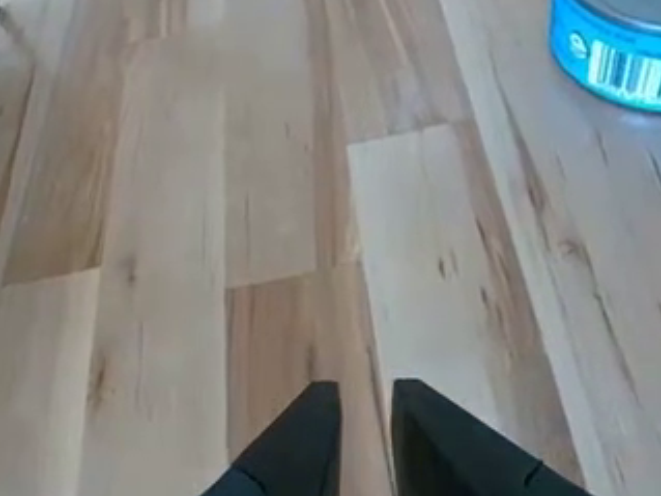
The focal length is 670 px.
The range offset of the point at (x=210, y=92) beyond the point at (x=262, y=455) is 191 millimeters.
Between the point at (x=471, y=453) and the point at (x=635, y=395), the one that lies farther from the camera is the point at (x=635, y=395).
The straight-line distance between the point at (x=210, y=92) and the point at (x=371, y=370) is 138 millimeters.
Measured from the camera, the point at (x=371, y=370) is 183 millimeters away.
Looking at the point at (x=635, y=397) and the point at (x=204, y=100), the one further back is the point at (x=204, y=100).
